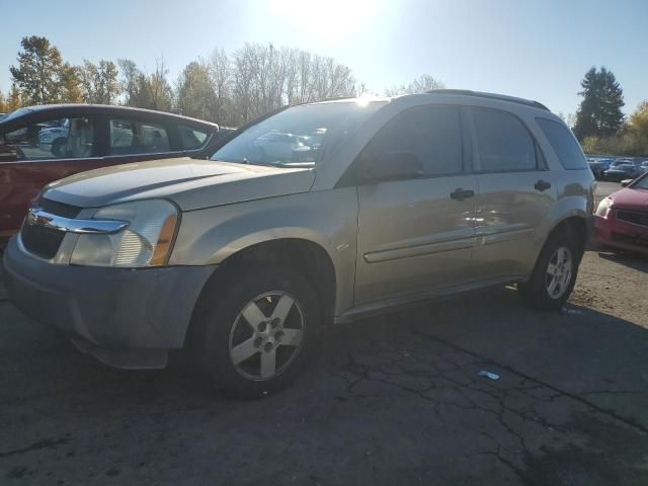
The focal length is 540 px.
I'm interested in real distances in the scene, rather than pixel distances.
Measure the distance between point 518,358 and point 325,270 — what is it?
1.71 metres

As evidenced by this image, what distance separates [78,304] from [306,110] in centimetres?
232

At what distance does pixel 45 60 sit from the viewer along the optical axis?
187 ft

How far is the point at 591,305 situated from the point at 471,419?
3.17 meters

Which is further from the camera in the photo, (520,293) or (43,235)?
(520,293)

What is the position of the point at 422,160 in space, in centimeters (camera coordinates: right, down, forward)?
(70, -58, 379)

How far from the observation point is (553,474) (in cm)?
254

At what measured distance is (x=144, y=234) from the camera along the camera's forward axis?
2625mm

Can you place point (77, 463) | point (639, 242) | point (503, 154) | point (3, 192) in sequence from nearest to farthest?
point (77, 463)
point (503, 154)
point (3, 192)
point (639, 242)

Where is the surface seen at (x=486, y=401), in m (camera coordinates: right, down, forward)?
(0.97, 0.95, 3.22)

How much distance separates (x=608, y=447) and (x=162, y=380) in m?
2.51

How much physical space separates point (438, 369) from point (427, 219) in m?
1.02

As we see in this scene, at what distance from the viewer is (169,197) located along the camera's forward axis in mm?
2715

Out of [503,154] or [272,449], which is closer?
[272,449]

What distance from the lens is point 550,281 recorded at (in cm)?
500

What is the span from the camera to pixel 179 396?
3051 millimetres

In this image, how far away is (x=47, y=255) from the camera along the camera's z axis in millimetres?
2818

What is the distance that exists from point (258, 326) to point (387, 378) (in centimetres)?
100

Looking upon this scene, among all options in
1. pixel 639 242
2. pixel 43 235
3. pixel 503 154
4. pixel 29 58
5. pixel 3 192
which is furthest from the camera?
pixel 29 58

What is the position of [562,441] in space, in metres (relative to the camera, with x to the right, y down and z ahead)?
(1.25, 1.05, 2.83)

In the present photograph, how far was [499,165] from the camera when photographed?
4.36 meters

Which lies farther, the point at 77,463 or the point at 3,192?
the point at 3,192

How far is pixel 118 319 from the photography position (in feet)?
8.45
